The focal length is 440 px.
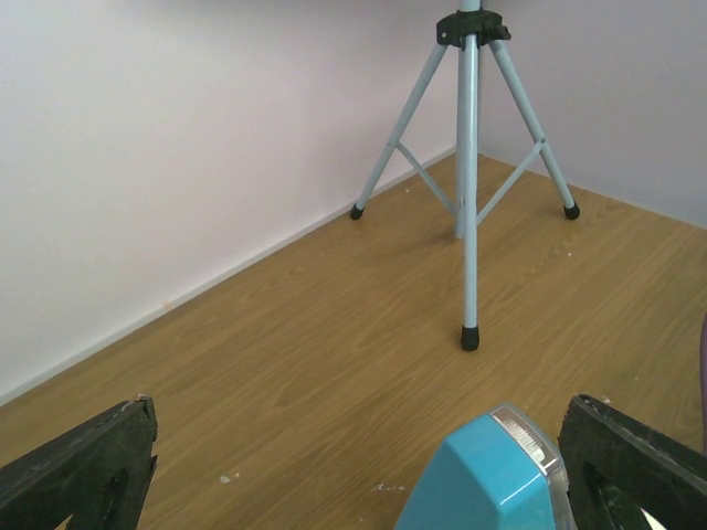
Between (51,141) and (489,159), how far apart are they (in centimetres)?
66.1

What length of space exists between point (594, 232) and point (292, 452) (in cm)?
48.7

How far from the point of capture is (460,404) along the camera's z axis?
42.0cm

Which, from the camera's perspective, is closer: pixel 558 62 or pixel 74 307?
pixel 74 307

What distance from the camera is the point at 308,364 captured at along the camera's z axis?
47.8cm

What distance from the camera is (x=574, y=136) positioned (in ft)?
2.297

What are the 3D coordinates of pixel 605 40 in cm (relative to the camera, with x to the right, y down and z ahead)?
(35.5, -32.0, 59.9)

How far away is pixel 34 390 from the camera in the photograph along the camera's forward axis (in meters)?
0.497

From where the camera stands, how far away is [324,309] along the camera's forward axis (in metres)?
0.541

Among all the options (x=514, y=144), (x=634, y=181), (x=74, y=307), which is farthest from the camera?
(x=514, y=144)

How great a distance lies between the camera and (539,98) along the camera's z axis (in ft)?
2.354

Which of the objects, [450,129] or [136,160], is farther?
[450,129]

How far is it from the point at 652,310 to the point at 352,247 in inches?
14.74

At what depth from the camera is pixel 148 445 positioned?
0.303ft

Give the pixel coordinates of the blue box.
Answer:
(497, 480)

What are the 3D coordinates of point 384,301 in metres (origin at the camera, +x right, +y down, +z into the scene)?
(0.041, 0.040, 0.538)

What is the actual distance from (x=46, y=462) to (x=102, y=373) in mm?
511

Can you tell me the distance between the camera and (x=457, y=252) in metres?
0.595
